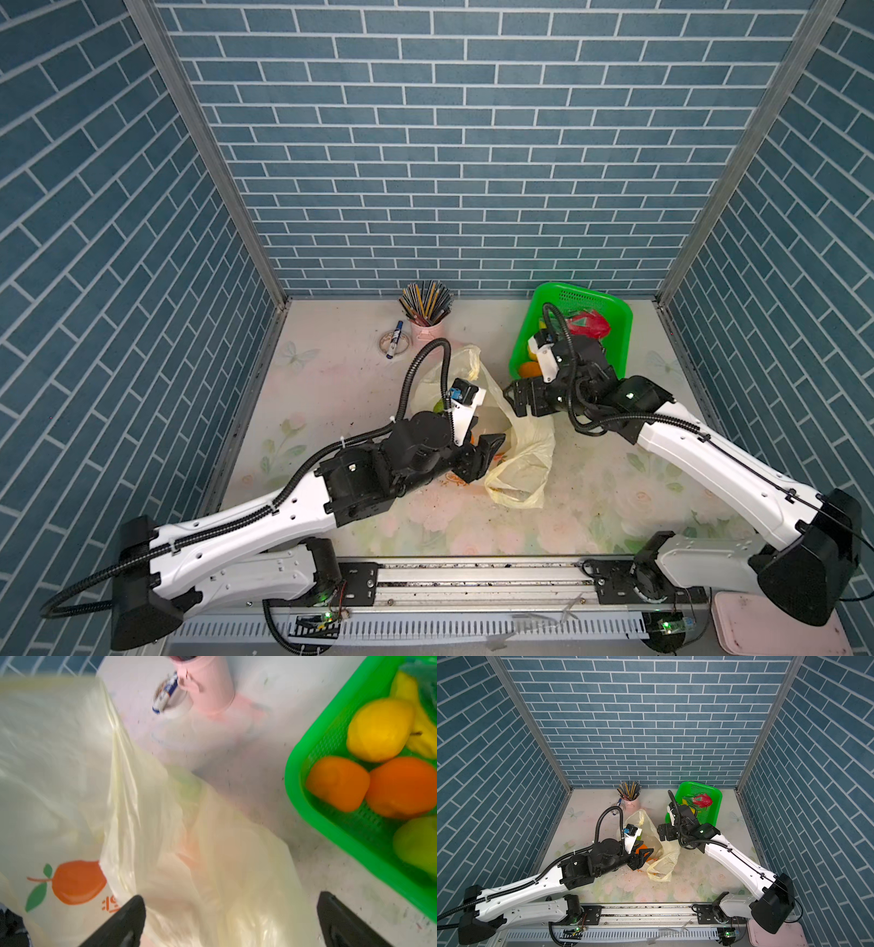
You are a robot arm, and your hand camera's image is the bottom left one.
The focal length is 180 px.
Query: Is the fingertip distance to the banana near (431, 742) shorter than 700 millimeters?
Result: yes
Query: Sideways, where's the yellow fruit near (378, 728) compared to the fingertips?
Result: 188 millimeters to the right, roughly.
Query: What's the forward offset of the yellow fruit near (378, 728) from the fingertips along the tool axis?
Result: Looks like 174 millimeters.
